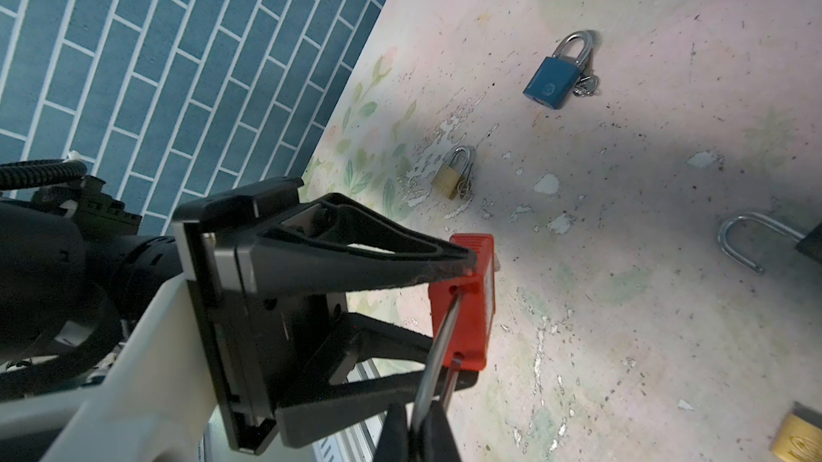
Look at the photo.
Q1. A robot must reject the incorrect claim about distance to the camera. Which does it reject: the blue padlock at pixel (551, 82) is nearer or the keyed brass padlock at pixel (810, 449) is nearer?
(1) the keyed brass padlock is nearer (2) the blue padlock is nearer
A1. (2)

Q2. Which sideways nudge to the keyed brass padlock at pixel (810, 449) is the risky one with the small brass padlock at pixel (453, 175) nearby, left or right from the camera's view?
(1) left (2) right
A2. (1)

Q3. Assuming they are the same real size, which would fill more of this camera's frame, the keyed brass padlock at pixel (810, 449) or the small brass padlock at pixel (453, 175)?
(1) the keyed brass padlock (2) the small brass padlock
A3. (1)

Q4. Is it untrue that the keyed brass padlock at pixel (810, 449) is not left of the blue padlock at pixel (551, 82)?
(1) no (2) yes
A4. (1)

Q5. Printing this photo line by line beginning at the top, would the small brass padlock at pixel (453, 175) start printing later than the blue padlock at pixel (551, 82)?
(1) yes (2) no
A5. (1)

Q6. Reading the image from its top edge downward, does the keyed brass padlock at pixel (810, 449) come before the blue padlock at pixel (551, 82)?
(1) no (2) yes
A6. (1)

